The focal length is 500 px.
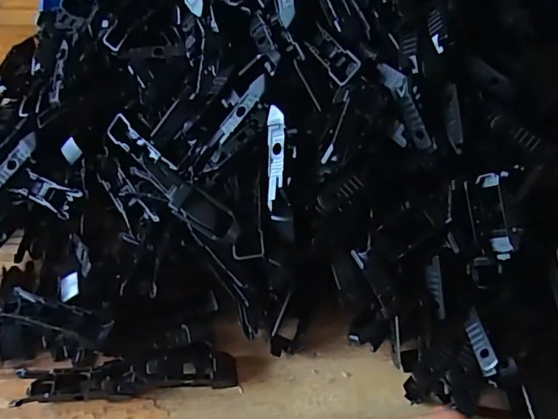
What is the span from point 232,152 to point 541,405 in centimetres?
24.8

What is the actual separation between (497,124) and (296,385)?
0.652ft

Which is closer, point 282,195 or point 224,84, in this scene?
point 282,195

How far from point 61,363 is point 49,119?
0.17 metres

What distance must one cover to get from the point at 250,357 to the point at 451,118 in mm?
191

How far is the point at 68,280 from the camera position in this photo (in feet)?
1.00

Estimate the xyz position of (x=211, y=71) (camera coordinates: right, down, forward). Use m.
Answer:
(-0.047, -0.096, 0.350)

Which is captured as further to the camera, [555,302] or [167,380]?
[555,302]

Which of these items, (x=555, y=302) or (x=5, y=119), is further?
(x=5, y=119)

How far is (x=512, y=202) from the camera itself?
30.5cm

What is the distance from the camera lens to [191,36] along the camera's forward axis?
0.38 metres

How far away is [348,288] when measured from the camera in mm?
294

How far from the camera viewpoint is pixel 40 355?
0.31m

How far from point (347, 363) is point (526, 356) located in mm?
118

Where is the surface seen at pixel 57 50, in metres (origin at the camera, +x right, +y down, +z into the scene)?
(-0.174, -0.125, 0.393)

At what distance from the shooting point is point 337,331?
331 mm

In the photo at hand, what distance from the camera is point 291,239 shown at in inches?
11.86

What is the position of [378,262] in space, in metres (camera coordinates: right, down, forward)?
(0.059, 0.032, 0.297)

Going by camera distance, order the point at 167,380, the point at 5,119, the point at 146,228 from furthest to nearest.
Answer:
the point at 5,119 → the point at 146,228 → the point at 167,380

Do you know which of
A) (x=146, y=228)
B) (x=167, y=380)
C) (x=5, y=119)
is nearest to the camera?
(x=167, y=380)

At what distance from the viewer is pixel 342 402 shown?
303 millimetres

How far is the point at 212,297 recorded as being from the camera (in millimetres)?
327

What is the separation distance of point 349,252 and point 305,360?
0.08m
